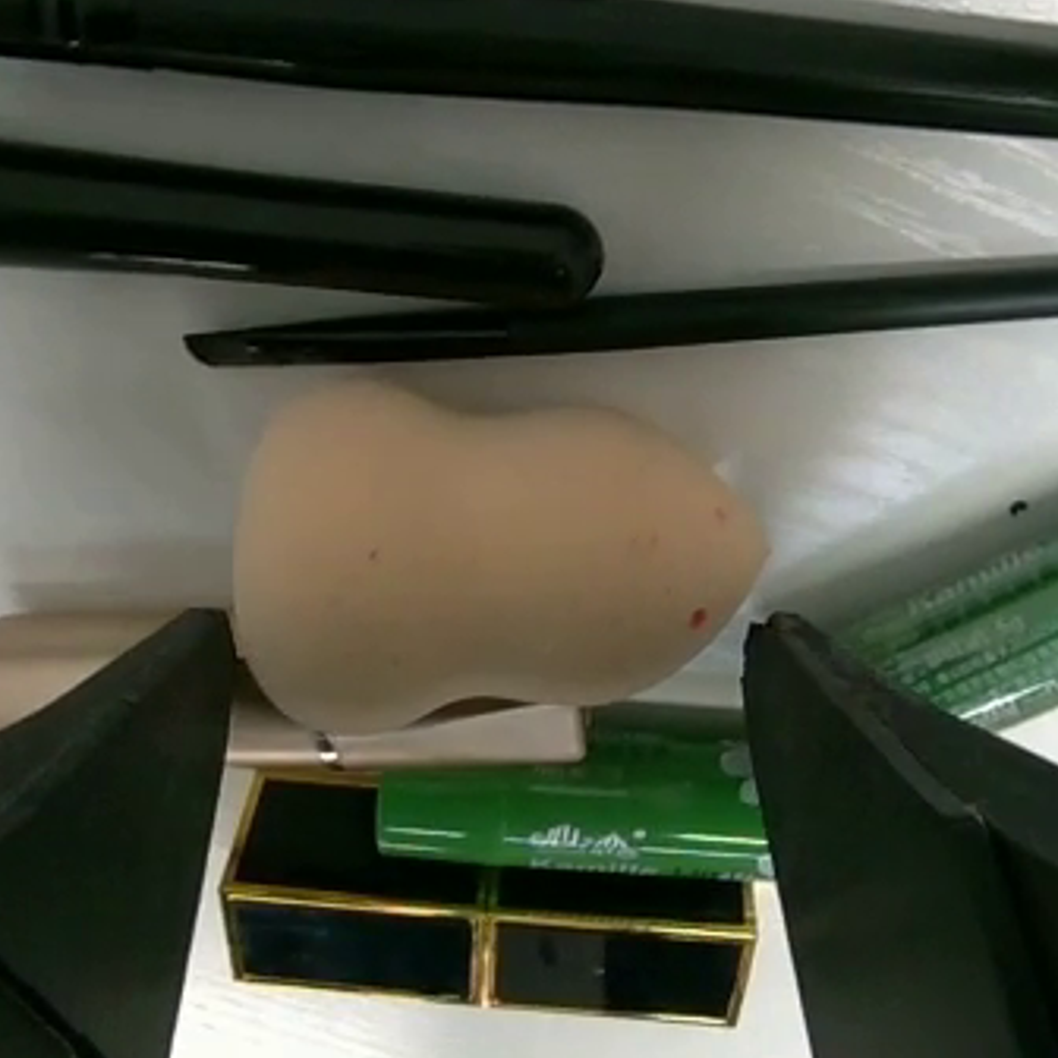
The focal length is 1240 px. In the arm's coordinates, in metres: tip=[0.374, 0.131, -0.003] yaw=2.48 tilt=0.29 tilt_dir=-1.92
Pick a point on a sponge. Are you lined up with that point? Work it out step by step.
Sponge: pixel (486, 549)
Where the gripper would land: (484, 632)
Offset right in the image ≈ 0.001 m
Offset up in the image ≈ 0.023 m
Image right, in the arm's axes = (cos(yaw), sin(yaw)) = (cos(2.48), sin(2.48)) = (-0.789, 0.614)
Image up, in the arm's axes = (-sin(yaw), cos(yaw)) = (-0.614, -0.789)
Move = offset right · image right + offset up · image up = 0.001 · (-0.789, 0.614) + 0.023 · (-0.614, -0.789) = (-0.015, -0.018) m
Target = tip + move = (0.374, 0.131) + (-0.015, -0.018) = (0.359, 0.113) m
Distance to move = √((-0.015)² + (-0.018)²) = 0.023 m
Lined up (within 0.02 m)? 0.023 ≥ 0.02, so no
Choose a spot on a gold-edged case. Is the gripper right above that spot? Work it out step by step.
Gold-edged case: pixel (486, 927)
Where the gripper would land: (484, 632)
Offset right in the image ≈ 0.000 m
Offset up in the image ≈ -0.048 m
Image right, in the arm's axes = (cos(yaw), sin(yaw)) = (cos(2.48), sin(2.48)) = (-0.789, 0.614)
Image up, in the arm's axes = (-sin(yaw), cos(yaw)) = (-0.614, -0.789)
Move = offset right · image right + offset up · image up = 0.000 · (-0.789, 0.614) + (-0.048) · (-0.614, -0.789) = (0.029, 0.038) m
Target = tip + move = (0.374, 0.131) + (0.029, 0.038) = (0.403, 0.169) m
Distance to move = √(0.029² + 0.038²) = 0.048 m
Lined up (within 0.02 m)? 0.048 ≥ 0.02, so no
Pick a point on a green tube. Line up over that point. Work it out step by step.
Green tube: pixel (565, 820)
Where the gripper would land: (484, 632)
Offset right in the image ≈ 0.010 m
Offset up in the image ≈ -0.030 m
Image right, in the arm's axes = (cos(yaw), sin(yaw)) = (cos(2.48), sin(2.48)) = (-0.789, 0.614)
Image up, in the arm's axes = (-sin(yaw), cos(yaw)) = (-0.614, -0.789)
Move = offset right · image right + offset up · image up = 0.010 · (-0.789, 0.614) + (-0.030) · (-0.614, -0.789) = (0.011, 0.030) m
Target = tip + move = (0.374, 0.131) + (0.011, 0.030) = (0.385, 0.161) m
Distance to move = √(0.011² + 0.030²) = 0.032 m
Lined up before moving (within 0.02 m)? 0.032 ≥ 0.02, so no
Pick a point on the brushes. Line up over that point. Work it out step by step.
Brushes: pixel (426, 33)
Where the gripper would land: (484, 632)
Offset right in the image ≈ -0.006 m
Offset up in the image ≈ 0.069 m
Image right, in the arm's axes = (cos(yaw), sin(yaw)) = (cos(2.48), sin(2.48)) = (-0.789, 0.614)
Image up, in the arm's axes = (-sin(yaw), cos(yaw)) = (-0.614, -0.789)
Move = offset right · image right + offset up · image up = -0.006 · (-0.789, 0.614) + 0.069 · (-0.614, -0.789) = (-0.038, -0.058) m
Target = tip + move = (0.374, 0.131) + (-0.038, -0.058) = (0.336, 0.073) m
Distance to move = √((-0.038)² + (-0.058)²) = 0.069 m
Lined up before moving (within 0.02 m)? 0.069 ≥ 0.02, so no
